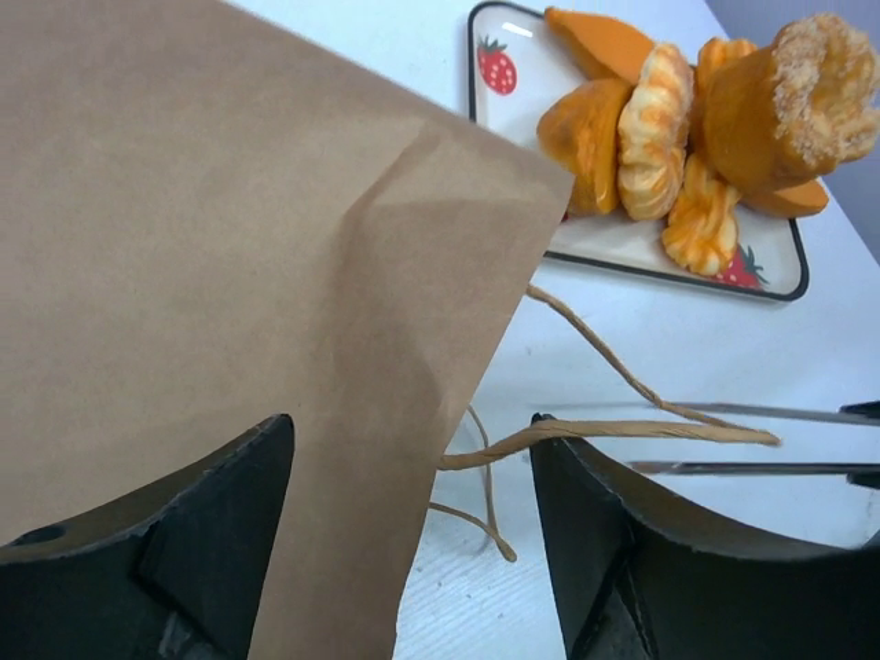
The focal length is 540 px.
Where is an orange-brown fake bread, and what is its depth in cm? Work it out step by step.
Pixel: (579, 129)
Edge pixels: (571, 215), (587, 82)
Span in pixels = √((587 - 571)² + (215 - 82)²) = 134 px
True span ≈ 9.7 cm
Distance from the camera = focal length · true span / span in pixels = 540 · 9.7 / 134 = 39.1 cm
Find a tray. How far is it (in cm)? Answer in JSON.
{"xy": [532, 72], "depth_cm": 49.7}
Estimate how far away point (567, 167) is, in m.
0.372
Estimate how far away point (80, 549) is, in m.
0.063
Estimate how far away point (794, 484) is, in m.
0.443
